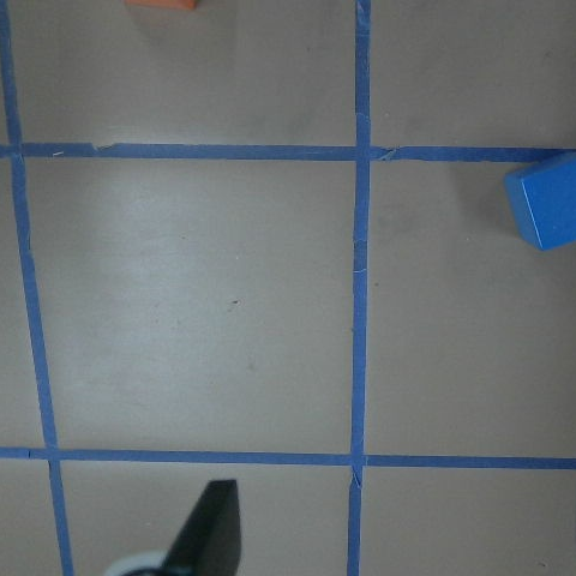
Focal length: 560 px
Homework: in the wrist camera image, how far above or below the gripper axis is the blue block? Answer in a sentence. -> To line the gripper up with the blue block in its own frame, it must move 9.2cm up.
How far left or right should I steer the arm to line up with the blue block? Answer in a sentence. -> Measured left/right from the fingertips, the blue block sits 11.0cm to the right.
